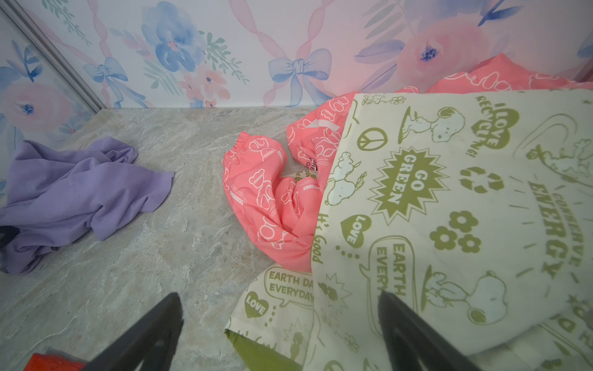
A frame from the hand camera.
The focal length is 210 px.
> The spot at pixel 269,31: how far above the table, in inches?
5.6 in
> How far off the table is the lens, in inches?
11.3 in
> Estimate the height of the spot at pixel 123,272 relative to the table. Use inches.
0.0 in
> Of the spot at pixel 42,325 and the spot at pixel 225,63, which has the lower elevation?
The spot at pixel 42,325
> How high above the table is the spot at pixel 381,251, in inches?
4.0 in
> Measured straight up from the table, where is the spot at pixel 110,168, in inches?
3.0 in
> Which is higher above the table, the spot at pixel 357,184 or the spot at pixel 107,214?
The spot at pixel 357,184
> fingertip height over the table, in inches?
7.2 in
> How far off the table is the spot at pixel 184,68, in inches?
3.4 in
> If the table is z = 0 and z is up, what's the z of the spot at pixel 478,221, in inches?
5.0 in
